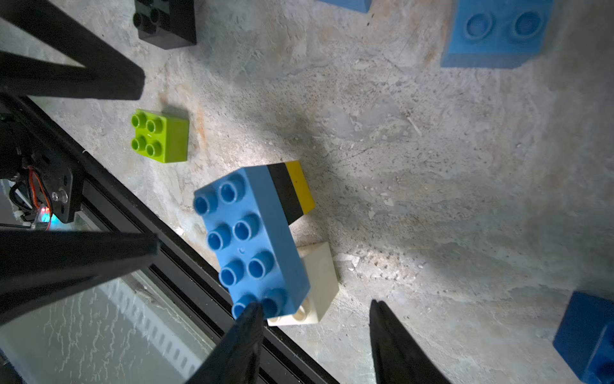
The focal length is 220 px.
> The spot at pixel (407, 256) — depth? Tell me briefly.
I'd estimate 0.131 meters.
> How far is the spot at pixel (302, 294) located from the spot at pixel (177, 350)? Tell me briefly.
They're about 0.199 meters apart.
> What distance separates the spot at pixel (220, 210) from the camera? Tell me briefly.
The camera is 0.107 meters from the spot at pixel (220, 210).
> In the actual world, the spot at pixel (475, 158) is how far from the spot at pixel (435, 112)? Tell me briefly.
0.030 meters or so.
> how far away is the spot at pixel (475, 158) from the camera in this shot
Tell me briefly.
About 0.111 meters from the camera.
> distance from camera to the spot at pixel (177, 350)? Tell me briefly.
The spot at pixel (177, 350) sits about 0.221 meters away.
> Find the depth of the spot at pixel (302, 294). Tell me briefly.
Close to 0.113 meters.
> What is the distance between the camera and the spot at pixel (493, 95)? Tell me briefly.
0.103 meters, roughly.
